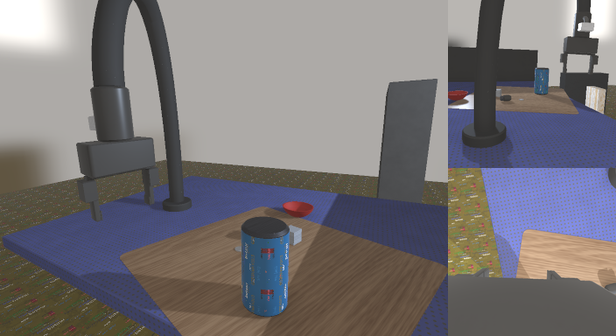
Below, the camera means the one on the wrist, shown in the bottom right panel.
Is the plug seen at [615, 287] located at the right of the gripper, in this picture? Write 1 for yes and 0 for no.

1

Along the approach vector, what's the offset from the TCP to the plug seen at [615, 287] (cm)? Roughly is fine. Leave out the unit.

10

